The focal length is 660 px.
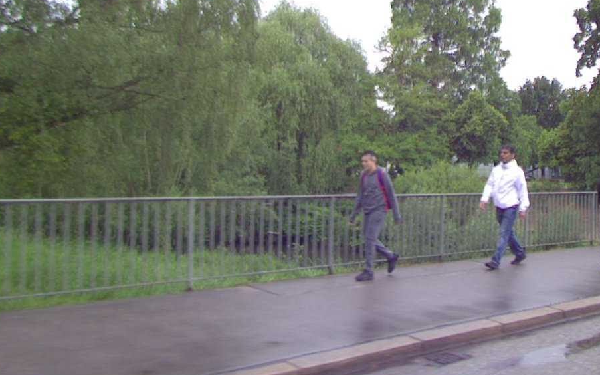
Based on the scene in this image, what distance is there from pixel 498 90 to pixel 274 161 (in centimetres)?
3487

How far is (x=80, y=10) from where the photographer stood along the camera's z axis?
1853 centimetres

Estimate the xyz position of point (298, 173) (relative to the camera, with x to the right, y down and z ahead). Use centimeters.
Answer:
(-4, -130, 6170)

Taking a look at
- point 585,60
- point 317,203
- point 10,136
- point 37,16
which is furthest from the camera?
point 585,60

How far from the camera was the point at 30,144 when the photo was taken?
768 inches

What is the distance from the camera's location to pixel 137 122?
24.5 meters

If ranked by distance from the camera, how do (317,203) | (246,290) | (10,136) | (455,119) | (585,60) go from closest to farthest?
(317,203) → (10,136) → (246,290) → (585,60) → (455,119)

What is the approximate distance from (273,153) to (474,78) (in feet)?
98.7

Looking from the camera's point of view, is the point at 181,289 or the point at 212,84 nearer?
the point at 212,84

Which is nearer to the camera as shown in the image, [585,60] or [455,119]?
[585,60]

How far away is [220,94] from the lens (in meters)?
22.5

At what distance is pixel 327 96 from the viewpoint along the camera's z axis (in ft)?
199

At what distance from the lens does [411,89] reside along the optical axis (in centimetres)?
6235

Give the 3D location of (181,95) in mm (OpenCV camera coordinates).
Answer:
(-3344, -2565, 19700)

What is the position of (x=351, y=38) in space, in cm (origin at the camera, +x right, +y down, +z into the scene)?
(532, -1467, 6704)

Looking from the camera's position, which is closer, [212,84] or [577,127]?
[212,84]

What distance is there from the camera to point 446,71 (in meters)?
73.0

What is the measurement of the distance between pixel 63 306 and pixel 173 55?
9.86 metres

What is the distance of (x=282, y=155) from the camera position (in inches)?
2138

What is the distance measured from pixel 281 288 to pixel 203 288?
314 cm

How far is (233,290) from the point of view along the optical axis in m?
24.3

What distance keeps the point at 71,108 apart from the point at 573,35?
41.2m

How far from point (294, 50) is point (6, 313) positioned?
42701 mm
